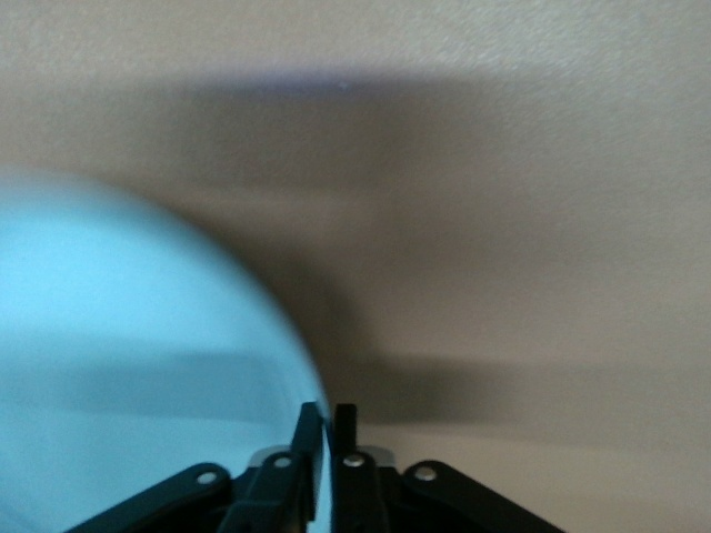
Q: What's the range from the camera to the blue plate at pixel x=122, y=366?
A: Approximately 17.5 centimetres.
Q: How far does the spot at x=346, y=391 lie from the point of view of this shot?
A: Approximately 17.0 centimetres.
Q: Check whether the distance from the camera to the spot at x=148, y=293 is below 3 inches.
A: No.
